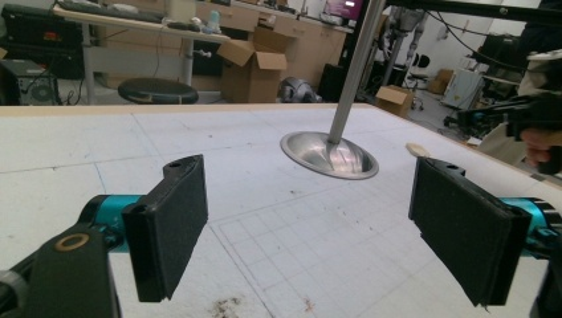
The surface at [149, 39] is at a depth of 2.09 meters.
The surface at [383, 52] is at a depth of 3.42 meters.
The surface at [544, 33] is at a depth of 1.00 meters.
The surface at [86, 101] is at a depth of 1.87 meters.
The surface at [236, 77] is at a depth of 2.45 meters.
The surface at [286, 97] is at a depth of 2.69 meters.
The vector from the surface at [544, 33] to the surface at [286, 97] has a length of 1.91 meters.
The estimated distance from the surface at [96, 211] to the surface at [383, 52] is 3.81 meters.
